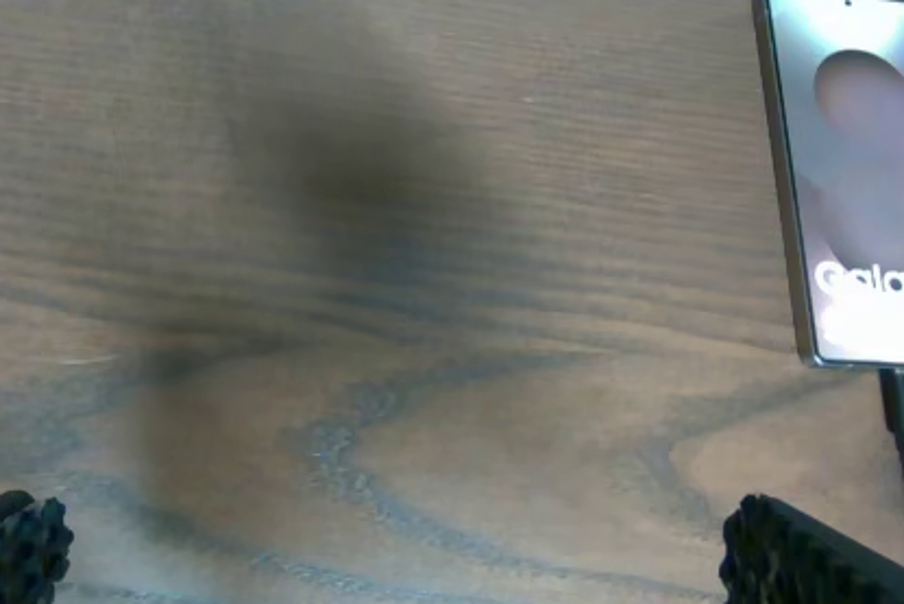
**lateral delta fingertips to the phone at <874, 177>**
right by 7.6 inches

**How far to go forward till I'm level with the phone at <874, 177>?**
roughly 7.9 inches

